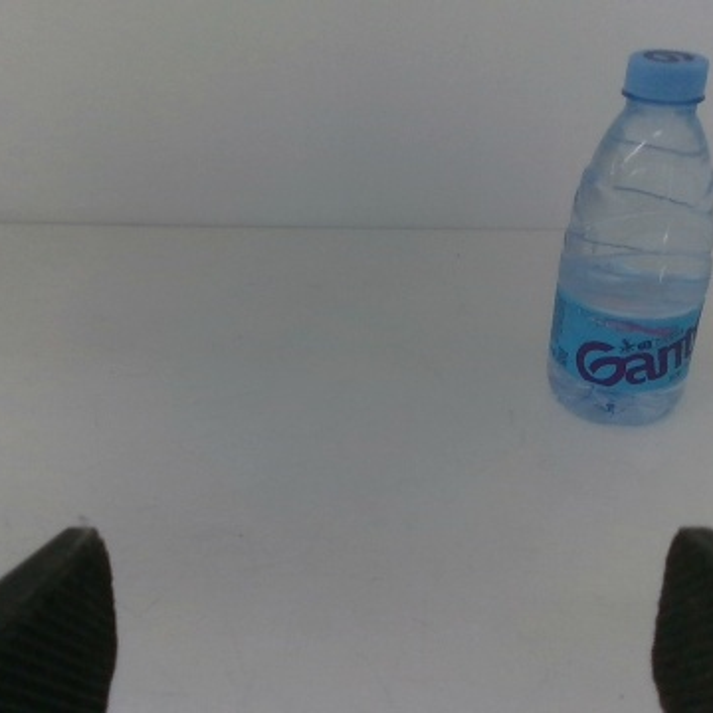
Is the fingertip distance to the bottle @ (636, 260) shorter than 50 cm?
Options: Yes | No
Yes
